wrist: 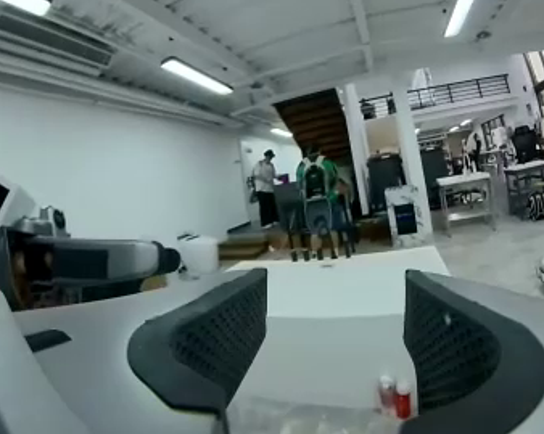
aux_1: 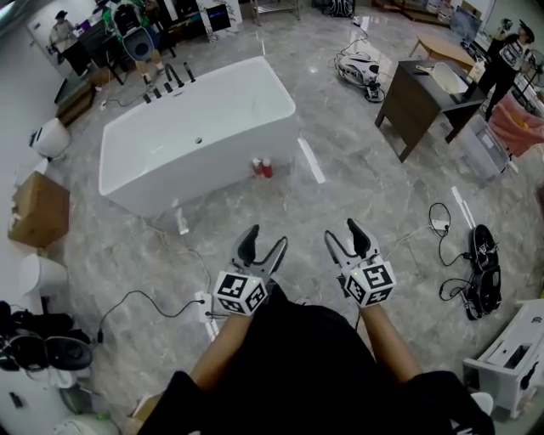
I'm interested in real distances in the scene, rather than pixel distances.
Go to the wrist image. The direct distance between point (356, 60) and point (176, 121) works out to 3.2 metres.
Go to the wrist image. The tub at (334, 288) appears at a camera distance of 1.3 metres.
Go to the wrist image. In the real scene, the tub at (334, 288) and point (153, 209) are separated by 3.2 metres, point to point.
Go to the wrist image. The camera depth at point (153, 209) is 3.7 metres.
